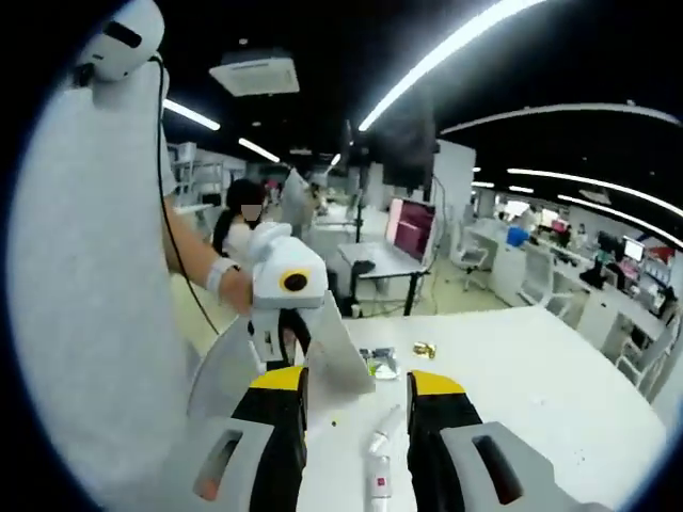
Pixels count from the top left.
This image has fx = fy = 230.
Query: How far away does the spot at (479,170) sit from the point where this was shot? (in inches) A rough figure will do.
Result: roughly 189 in
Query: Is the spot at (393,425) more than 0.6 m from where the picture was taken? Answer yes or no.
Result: no
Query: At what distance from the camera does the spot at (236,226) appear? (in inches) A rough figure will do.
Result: roughly 46 in
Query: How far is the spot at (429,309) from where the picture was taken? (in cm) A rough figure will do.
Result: roughly 227 cm
